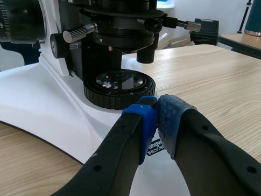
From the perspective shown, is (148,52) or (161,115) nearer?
(161,115)

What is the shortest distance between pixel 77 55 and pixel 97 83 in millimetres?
46

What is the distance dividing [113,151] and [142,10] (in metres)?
0.11

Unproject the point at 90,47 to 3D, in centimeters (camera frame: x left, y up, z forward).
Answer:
(3.7, 4.6, 19.7)

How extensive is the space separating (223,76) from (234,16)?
219.2 cm

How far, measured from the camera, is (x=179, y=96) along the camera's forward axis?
0.36 m

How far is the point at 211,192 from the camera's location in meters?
0.08

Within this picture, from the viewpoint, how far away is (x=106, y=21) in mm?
142

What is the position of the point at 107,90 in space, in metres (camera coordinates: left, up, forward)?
(0.019, 0.006, 0.173)

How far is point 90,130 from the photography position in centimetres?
17.0

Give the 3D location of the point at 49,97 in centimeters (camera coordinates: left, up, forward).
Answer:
(8.0, 0.0, 21.1)

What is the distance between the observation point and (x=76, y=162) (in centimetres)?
21.8

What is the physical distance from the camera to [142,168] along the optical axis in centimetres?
14.8

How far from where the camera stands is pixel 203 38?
205.4 cm

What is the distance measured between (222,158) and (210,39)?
7.213ft

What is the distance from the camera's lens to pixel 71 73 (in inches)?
9.15

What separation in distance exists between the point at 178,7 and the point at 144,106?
2292 mm

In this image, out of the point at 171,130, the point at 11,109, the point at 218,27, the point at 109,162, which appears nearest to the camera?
the point at 109,162

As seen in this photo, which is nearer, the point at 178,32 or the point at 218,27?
the point at 218,27

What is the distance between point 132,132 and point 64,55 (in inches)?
5.48

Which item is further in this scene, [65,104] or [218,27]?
[218,27]

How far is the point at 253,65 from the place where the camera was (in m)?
0.54

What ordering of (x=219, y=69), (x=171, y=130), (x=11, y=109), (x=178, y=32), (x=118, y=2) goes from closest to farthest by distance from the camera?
1. (x=171, y=130)
2. (x=118, y=2)
3. (x=11, y=109)
4. (x=219, y=69)
5. (x=178, y=32)
